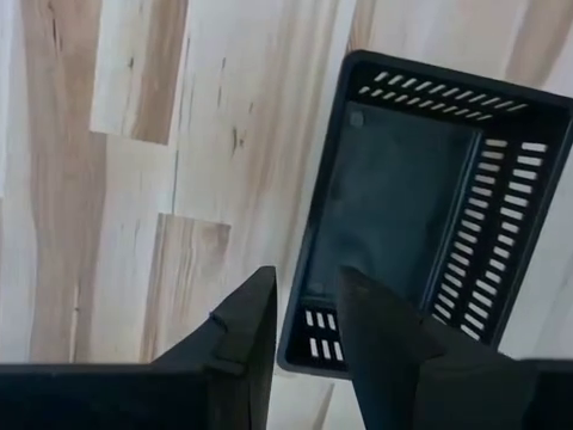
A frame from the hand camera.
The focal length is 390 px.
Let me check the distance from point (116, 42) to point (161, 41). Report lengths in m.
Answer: 0.024m.
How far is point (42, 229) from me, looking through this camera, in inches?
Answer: 8.8in.
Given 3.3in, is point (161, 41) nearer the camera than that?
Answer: No.
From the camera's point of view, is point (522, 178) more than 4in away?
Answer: Yes.
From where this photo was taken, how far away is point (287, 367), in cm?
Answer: 19.6cm.
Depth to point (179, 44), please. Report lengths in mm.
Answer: 207mm.
